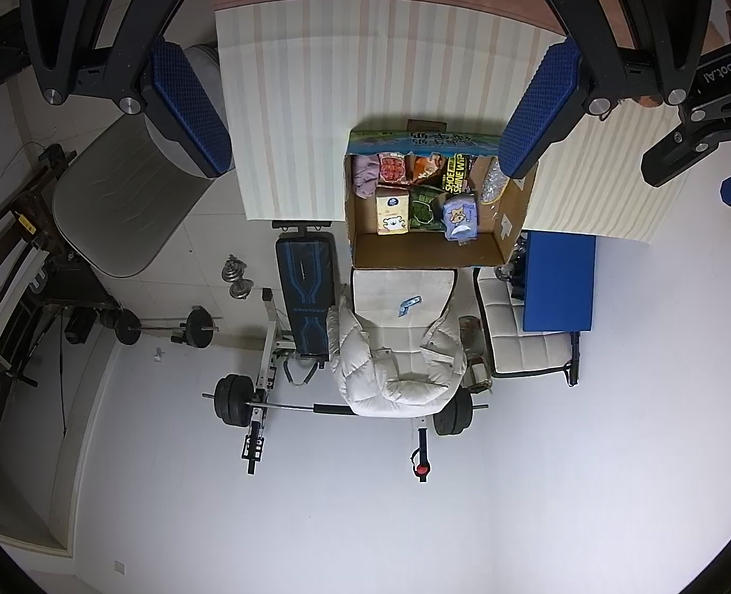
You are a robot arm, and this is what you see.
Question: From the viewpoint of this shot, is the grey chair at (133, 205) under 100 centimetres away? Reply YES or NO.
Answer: YES

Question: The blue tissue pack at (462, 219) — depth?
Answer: 63.9 centimetres

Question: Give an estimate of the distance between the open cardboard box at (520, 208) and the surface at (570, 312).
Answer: 72.3 centimetres

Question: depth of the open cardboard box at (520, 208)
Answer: 55.8 centimetres

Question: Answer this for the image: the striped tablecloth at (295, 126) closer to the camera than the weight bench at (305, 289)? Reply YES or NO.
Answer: YES

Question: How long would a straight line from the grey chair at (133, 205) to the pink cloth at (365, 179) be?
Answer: 67.8 centimetres

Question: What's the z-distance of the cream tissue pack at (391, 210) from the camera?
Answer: 60.9 centimetres

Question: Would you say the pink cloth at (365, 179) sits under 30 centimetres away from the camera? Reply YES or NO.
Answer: NO

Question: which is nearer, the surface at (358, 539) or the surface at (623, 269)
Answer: the surface at (623, 269)

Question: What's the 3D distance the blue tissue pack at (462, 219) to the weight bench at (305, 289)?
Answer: 121.5 centimetres

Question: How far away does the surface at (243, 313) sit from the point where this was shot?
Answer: 217.1 centimetres

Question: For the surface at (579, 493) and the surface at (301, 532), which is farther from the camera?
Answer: the surface at (301, 532)

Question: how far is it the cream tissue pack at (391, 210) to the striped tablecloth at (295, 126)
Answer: 24.7 centimetres

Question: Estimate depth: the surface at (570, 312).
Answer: 104.8 centimetres

